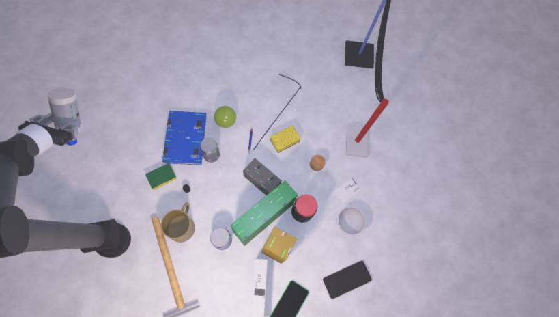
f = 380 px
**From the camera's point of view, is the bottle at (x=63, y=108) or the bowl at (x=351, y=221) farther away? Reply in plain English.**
It's the bowl.

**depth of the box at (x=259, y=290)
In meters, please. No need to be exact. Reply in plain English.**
Its depth is about 1.1 metres.

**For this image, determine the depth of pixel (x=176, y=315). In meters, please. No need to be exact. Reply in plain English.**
It's 1.2 metres away.

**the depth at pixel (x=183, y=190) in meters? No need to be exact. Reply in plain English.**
I'd estimate 1.3 metres.

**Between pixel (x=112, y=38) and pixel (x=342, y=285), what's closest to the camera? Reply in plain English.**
It looks like pixel (x=342, y=285) is nearer.

